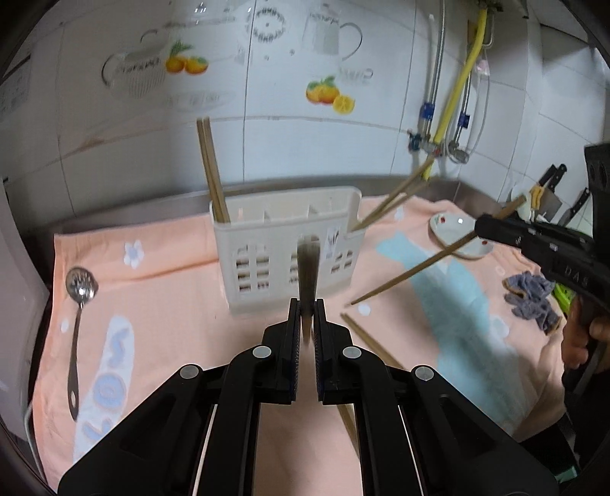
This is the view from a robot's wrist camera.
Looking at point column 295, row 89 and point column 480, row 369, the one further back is point column 295, row 89.
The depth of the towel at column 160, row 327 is 258 mm.
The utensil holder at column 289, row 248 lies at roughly 257 mm from the camera.
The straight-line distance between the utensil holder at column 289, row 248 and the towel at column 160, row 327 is 208 mm.
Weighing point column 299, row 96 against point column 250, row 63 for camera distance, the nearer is point column 250, row 63.
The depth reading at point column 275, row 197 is 285 mm.
